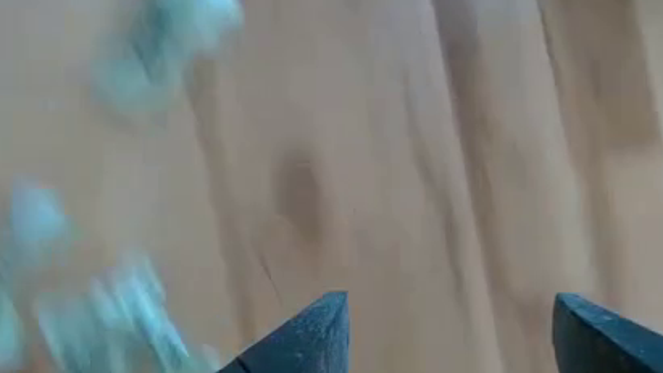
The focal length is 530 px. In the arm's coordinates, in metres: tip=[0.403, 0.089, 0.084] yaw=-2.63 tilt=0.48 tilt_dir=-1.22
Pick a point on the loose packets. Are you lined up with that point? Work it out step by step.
Loose packets: pixel (95, 333)
Where the gripper would land: (412, 297)
Gap right in the image ≈ -0.112 m
Gap up in the image ≈ -0.012 m
Image right, in the arm's axes = (cos(yaw), sin(yaw)) = (cos(-2.63), sin(-2.63)) = (-0.872, -0.490)
Image up, in the arm's axes = (-sin(yaw), cos(yaw)) = (0.490, -0.872)
Move = gap right × image right + gap up × image up = -0.112 × (-0.872, -0.490) + (-0.012) × (0.490, -0.872) = (0.092, 0.065) m
Goal = tip + move = (0.403, 0.089) + (0.092, 0.065) = (0.495, 0.154) m
Distance to move = √(0.092² + 0.065²) = 0.113 m
Lined up (within 0.02 m)? 0.113 ≥ 0.02, so no
